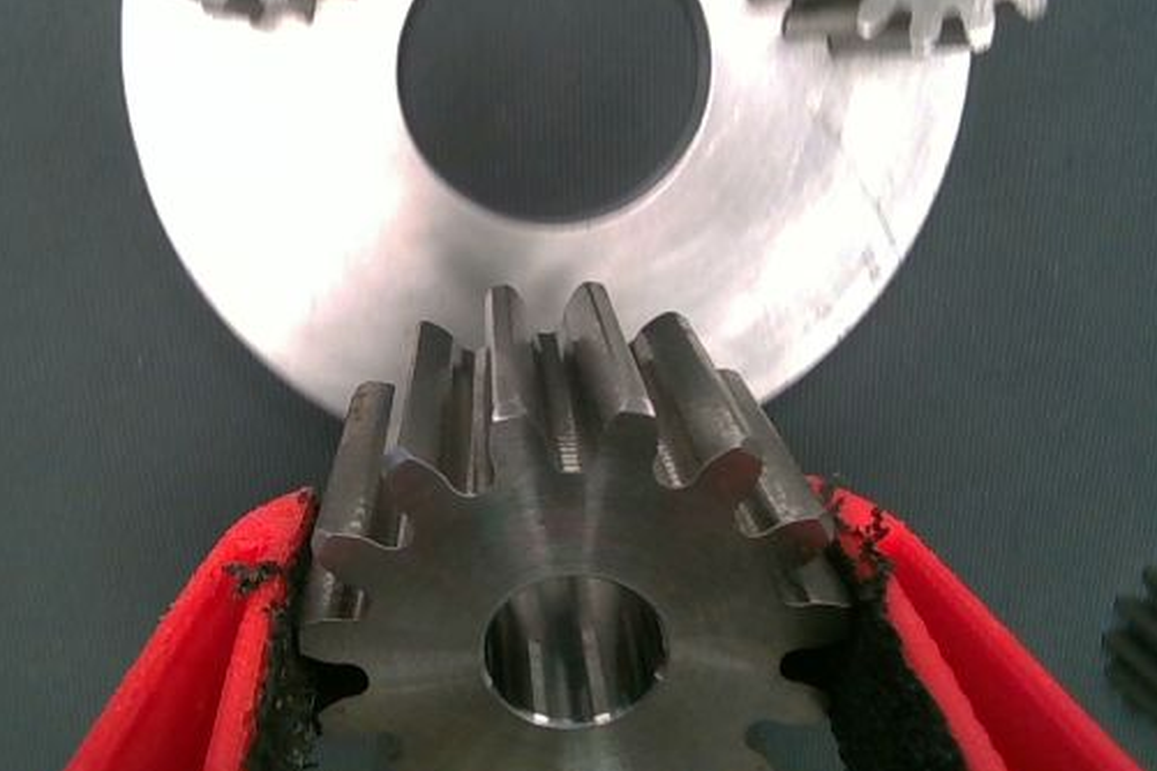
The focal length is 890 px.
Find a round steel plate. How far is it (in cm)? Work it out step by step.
Location: (303, 208)
Edge pixels: (128, 81), (966, 53)
Size in the image = sqrt((966 - 128)^2 + (81 - 53)^2) = 838 px
Actual size ≈ 13.5 cm
Depth = focal length * actual size / size in the image = 890 * 13.5 / 838 = 14.3 cm
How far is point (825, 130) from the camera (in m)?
0.146
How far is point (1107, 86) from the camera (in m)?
0.152
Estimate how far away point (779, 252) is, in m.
0.151
